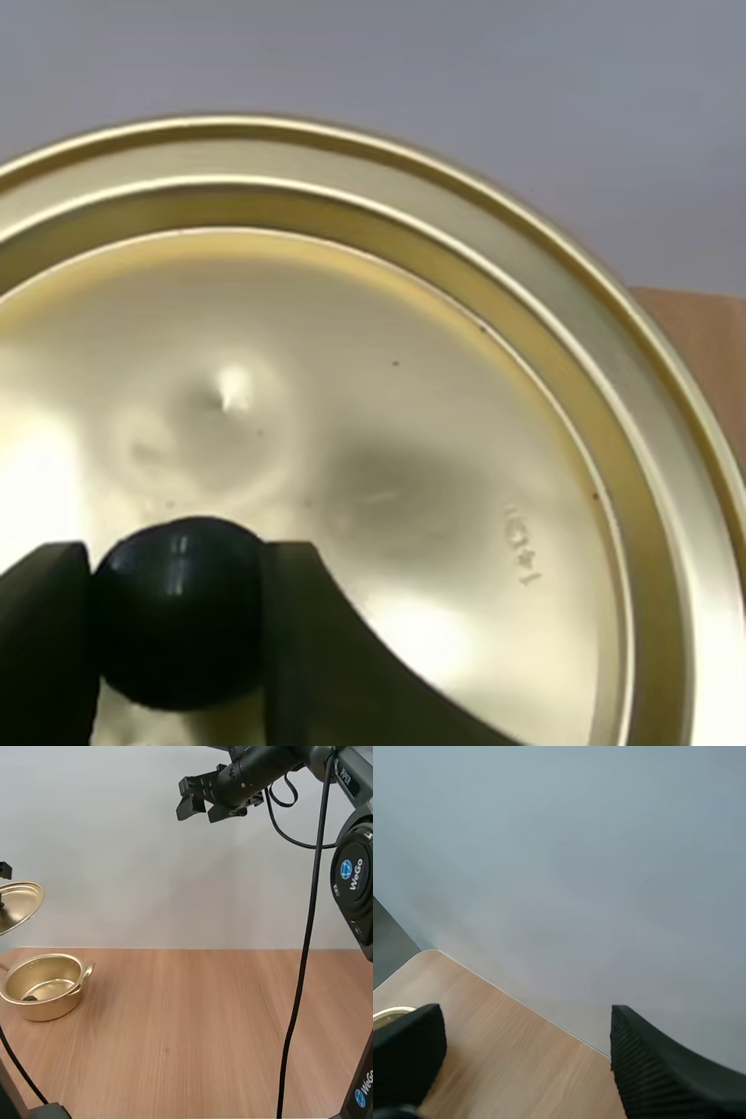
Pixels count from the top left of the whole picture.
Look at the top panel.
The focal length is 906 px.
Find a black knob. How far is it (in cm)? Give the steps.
Pixel: (177, 612)
Opposite edges: (177, 520), (177, 710)
Span in pixels = 710 - 520 = 190 px
True span ≈ 2.5 cm
Depth = focal length * true span / span in pixels = 906 * 2.5 / 190 = 11.9 cm
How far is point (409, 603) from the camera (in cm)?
14.0
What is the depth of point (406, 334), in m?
0.148
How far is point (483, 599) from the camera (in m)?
0.139
